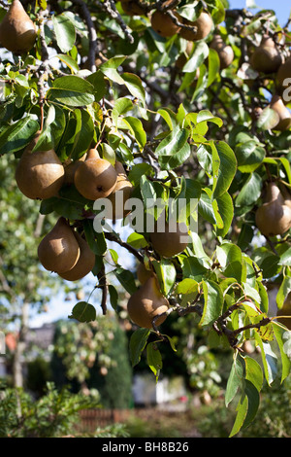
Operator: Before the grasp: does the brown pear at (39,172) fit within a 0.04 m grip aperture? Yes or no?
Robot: no
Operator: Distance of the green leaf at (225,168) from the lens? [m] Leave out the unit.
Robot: 1.134
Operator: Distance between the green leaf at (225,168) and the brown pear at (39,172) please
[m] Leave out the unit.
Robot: 0.272
